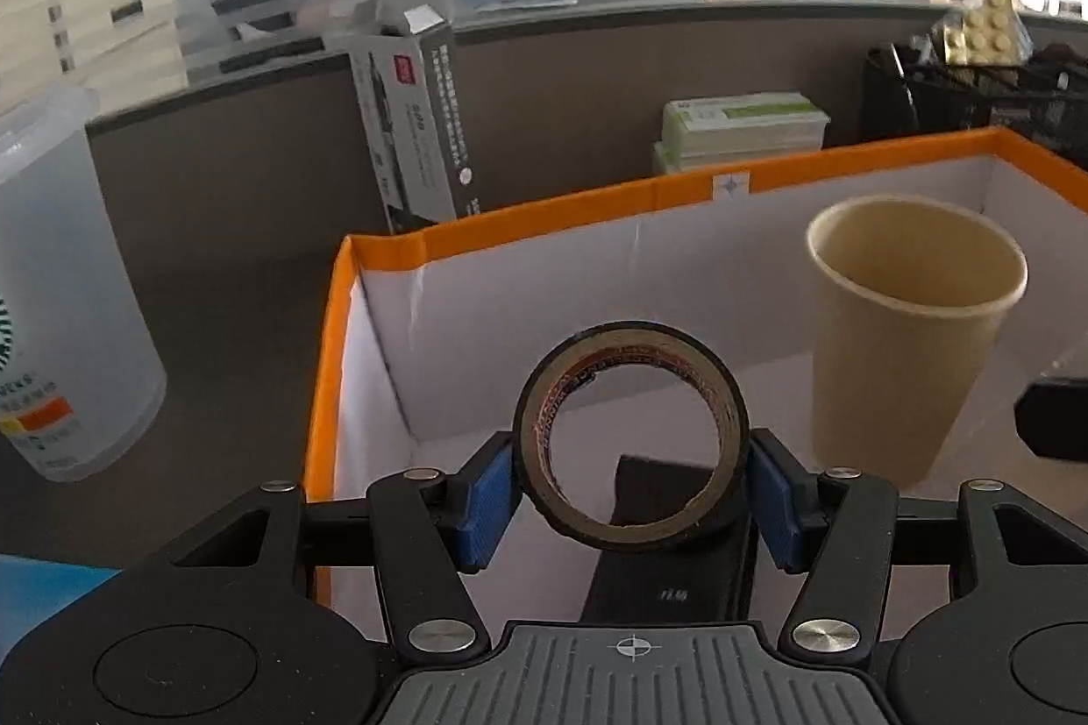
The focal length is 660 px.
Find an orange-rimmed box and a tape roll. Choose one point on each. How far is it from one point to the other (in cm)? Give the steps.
Orange-rimmed box: at (437, 323), depth: about 23.3 cm
Tape roll: at (617, 344), depth: about 14.8 cm
Gap across the image: about 6.9 cm
Depth gap = 23.3 - 14.8 = 8.5 cm
Total distance = sqrt(gap across the image^2 + depth gap^2) = sqrt(6.9^2 + 8.5^2) = 10.9 cm
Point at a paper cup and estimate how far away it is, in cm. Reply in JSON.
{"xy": [914, 280], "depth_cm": 22.8}
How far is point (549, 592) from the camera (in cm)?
19.3
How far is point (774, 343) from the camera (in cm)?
28.5
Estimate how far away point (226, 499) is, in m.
0.24
